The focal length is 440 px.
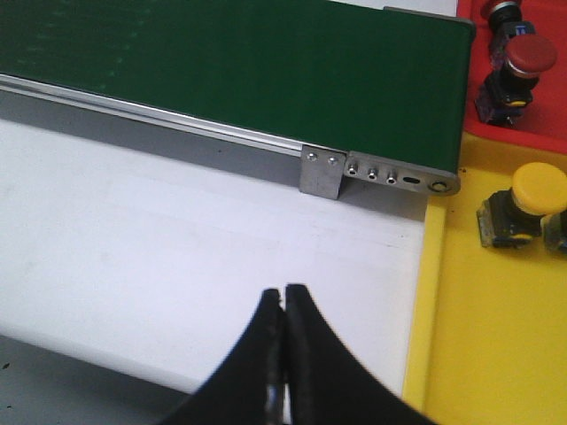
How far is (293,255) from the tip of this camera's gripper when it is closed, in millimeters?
235

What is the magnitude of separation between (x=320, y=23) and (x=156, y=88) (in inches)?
5.78

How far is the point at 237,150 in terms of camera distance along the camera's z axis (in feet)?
1.305

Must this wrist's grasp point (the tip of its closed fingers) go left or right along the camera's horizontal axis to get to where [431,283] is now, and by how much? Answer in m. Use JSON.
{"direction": "right", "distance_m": 0.105}

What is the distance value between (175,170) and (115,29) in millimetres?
126

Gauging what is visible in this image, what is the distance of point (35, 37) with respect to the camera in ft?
1.201

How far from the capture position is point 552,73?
430mm

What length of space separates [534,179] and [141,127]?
0.326m

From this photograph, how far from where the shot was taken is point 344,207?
0.370 metres

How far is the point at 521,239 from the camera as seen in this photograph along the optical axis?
318 millimetres

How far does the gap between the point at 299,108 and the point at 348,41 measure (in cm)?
8.0

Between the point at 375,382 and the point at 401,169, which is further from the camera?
the point at 401,169

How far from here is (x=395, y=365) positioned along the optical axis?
311 mm

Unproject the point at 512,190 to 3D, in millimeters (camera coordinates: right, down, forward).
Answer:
(155, -8, 294)

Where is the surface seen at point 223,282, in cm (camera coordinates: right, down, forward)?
(-4.4, 6.3, 34.0)

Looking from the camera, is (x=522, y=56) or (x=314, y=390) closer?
(x=314, y=390)

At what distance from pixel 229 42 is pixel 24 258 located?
24.0cm

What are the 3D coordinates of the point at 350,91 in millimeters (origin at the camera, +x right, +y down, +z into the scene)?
(54, -85, 336)

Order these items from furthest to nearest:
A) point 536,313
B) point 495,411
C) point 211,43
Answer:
1. point 211,43
2. point 536,313
3. point 495,411

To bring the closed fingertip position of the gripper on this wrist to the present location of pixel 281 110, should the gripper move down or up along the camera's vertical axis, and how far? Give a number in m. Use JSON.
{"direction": "up", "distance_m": 0.101}

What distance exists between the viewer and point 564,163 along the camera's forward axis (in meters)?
0.357

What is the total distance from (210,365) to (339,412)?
0.270m

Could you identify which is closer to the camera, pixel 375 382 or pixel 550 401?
pixel 375 382

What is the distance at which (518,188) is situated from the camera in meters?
0.288

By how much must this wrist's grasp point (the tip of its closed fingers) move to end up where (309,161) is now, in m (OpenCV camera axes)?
(0.019, -0.063, 0.212)

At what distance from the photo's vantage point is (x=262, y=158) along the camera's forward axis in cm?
39.3

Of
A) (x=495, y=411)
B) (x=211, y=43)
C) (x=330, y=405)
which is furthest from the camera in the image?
(x=211, y=43)
